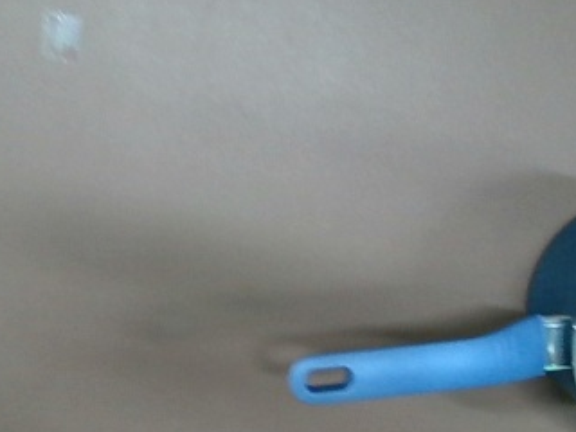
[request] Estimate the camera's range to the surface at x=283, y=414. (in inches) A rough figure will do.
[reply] 20 inches.
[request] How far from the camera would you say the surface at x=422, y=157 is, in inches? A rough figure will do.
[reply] 19 inches.
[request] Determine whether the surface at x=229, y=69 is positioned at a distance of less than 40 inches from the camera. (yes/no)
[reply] Yes.
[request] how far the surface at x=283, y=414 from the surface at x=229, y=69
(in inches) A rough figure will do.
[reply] 10 inches.
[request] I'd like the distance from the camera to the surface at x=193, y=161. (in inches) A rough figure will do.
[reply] 19 inches.
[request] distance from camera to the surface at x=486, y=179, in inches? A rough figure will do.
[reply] 20 inches.
